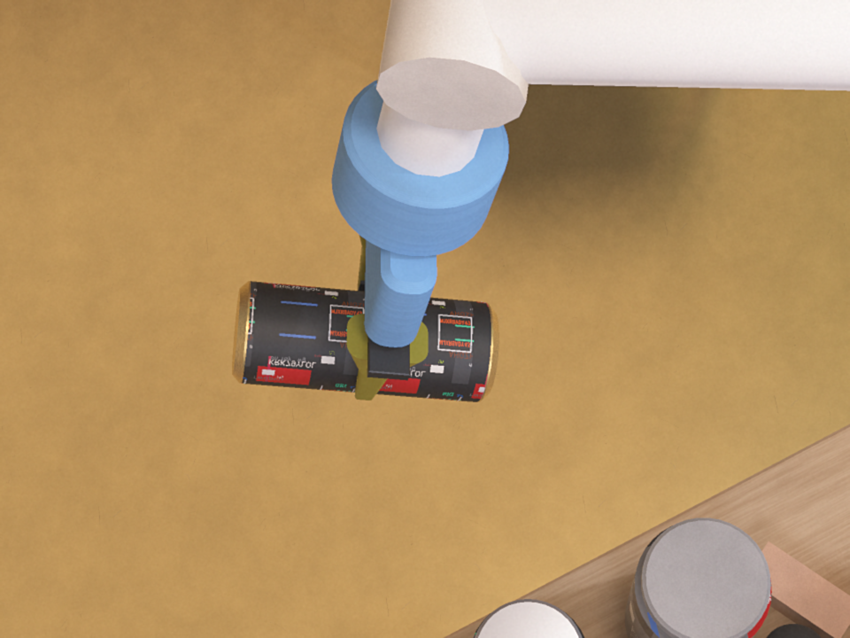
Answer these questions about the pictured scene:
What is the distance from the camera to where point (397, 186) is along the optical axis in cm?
62.6

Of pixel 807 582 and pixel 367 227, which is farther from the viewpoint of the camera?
pixel 807 582

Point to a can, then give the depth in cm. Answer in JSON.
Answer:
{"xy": [320, 357], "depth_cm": 76.9}

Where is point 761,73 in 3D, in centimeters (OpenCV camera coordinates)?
(11.5, -8.4, 52.1)

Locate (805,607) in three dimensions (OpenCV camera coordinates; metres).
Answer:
(0.224, 0.169, 0.898)

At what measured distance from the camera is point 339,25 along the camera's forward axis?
2.15 metres

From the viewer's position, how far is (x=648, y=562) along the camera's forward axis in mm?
801

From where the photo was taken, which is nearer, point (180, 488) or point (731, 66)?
point (731, 66)

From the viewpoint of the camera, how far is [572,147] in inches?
80.93

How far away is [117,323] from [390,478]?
424mm

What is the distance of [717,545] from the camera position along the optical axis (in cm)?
80.1

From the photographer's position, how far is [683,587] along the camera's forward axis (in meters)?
0.80

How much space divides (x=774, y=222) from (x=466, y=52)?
4.971 feet

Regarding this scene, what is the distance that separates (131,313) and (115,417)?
0.473 feet

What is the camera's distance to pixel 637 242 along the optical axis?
200.1cm

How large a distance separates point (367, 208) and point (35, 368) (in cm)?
145.4

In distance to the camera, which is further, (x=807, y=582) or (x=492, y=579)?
(x=492, y=579)

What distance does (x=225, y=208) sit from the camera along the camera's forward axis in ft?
6.77
